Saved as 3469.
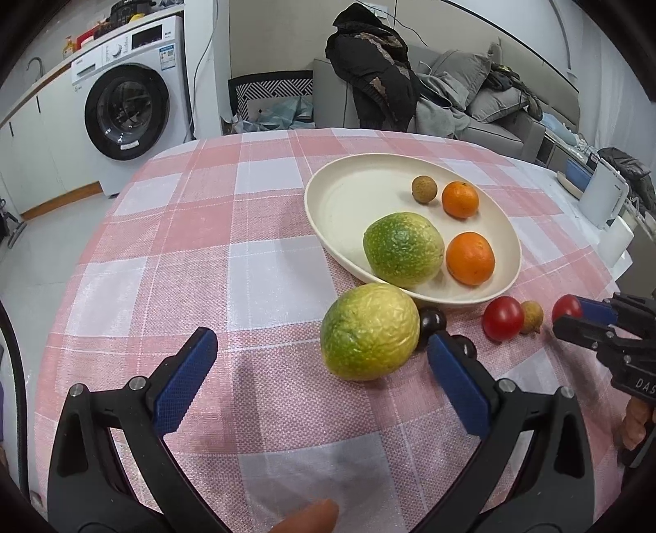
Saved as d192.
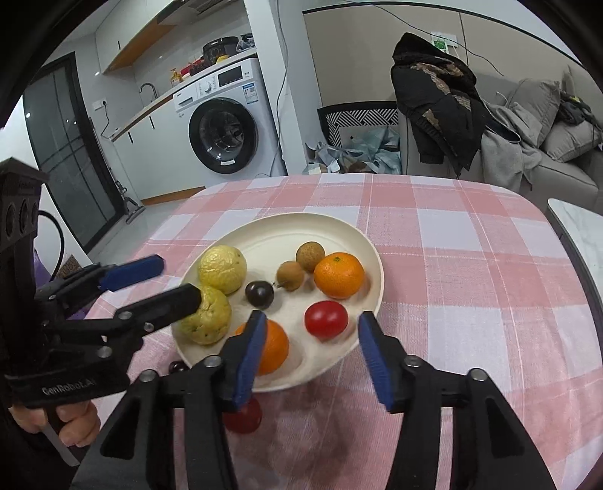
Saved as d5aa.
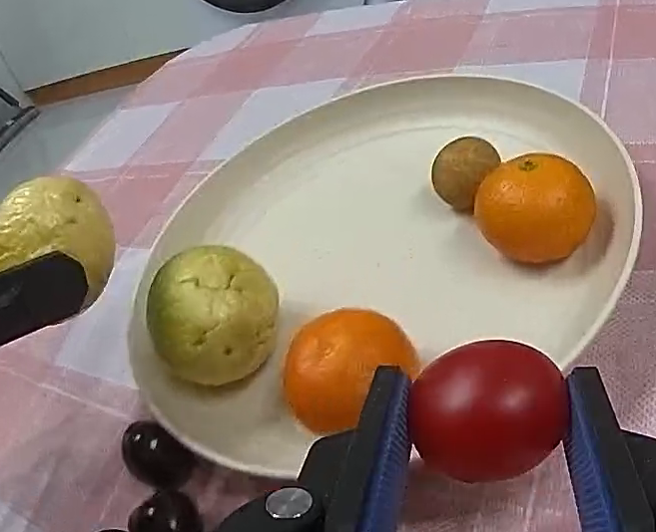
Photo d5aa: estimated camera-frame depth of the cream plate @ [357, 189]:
27.0 centimetres
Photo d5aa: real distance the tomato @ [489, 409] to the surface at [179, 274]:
12.4 centimetres
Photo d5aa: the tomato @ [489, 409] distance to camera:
10.3 centimetres
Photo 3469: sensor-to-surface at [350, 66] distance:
69.9 centimetres
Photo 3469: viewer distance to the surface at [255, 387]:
11.8 centimetres
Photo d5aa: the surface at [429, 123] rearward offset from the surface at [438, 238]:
4.7 centimetres
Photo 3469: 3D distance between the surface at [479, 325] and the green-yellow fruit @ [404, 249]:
8.4 centimetres
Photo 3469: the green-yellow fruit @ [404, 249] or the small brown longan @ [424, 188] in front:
the green-yellow fruit
